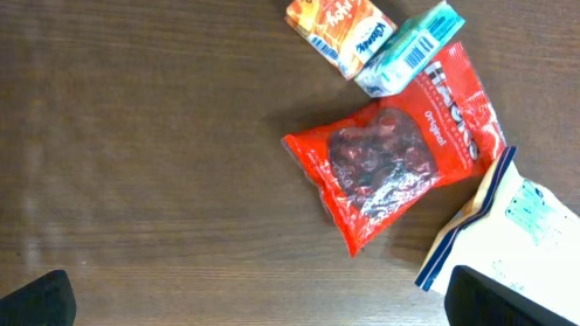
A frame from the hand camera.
**Is the spot at pixel (303,159) further back in the scene than the spot at pixel (426,244)?**
no

**Now find how far the spot at pixel (454,50) is from the spot at pixel (561,254). No need to be exact. Tell me briefly.**
About 8 inches.

**How far from the spot at pixel (50,251) is the spot at pixel (553,68)? No need to be exact. Tell me briefly.**
~18 inches

**At what distance from the camera does the spot at pixel (50,251) appear? No need to be exact. Answer in a sentence.**
It's roughly 12 inches from the lens.

